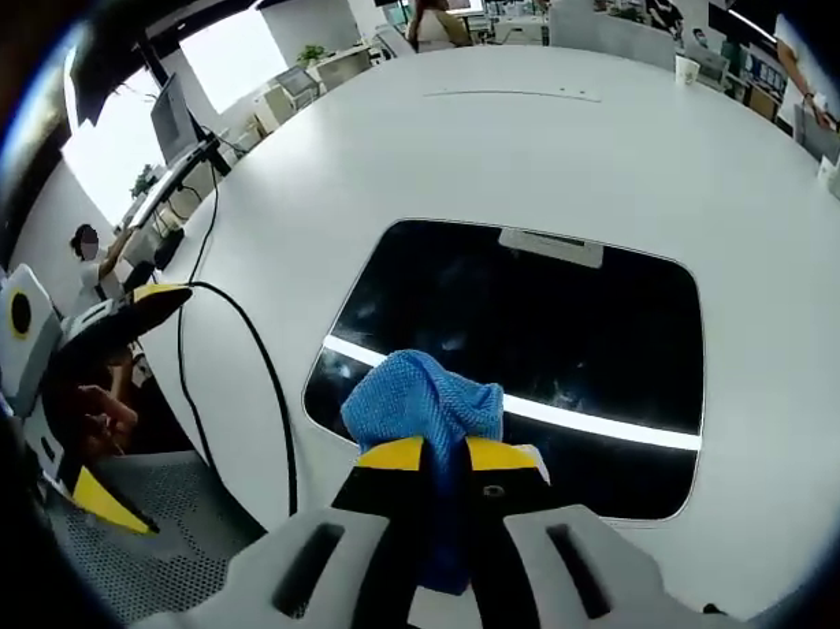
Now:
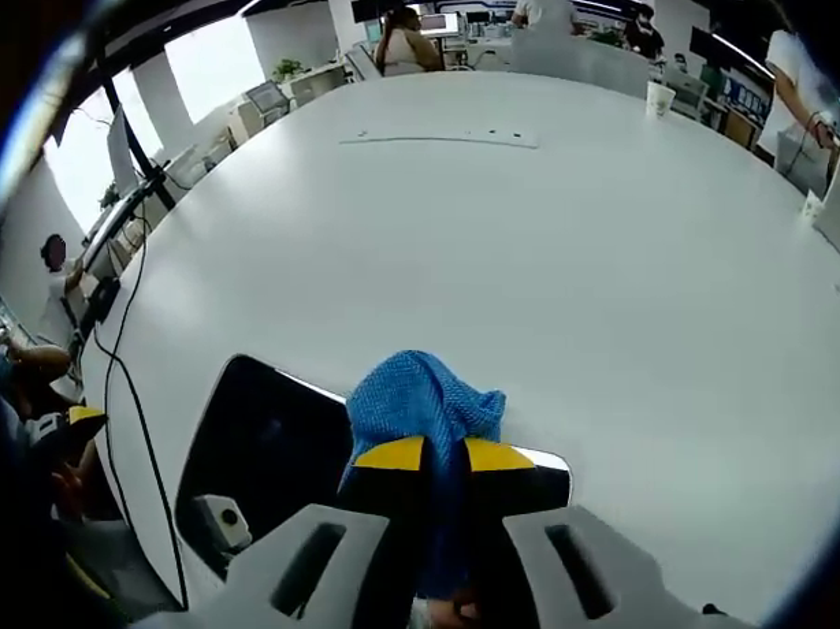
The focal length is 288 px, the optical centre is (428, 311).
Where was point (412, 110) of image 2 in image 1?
[479, 72]
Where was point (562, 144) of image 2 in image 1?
[616, 99]
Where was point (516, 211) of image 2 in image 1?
[600, 136]
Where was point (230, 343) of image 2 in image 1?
[380, 219]
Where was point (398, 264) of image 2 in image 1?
[530, 159]
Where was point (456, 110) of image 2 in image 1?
[519, 72]
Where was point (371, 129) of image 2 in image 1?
[449, 85]
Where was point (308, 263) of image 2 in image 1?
[446, 161]
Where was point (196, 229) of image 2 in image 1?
[284, 165]
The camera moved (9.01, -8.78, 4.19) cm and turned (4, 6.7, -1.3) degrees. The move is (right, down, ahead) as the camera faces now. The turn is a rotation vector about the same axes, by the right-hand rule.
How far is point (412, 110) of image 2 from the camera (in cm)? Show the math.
In image 1: (479, 72)
Lens distortion: too large to triangulate
Depth by eye ≈ 43.1 cm
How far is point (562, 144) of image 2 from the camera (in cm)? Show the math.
In image 1: (616, 99)
Lens distortion: too large to triangulate
Depth by eye ≈ 29.2 cm
